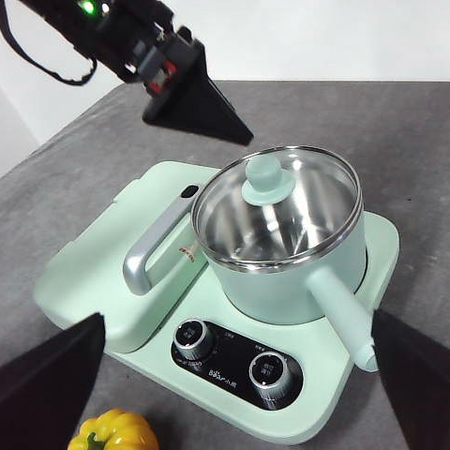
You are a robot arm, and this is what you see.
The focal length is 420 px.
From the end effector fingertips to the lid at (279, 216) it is 244 millimetres.
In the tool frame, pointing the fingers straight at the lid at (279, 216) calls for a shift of 35 millimetres right and 53 millimetres down.
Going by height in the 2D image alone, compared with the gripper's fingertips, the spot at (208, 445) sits lower.
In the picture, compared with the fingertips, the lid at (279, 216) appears higher.
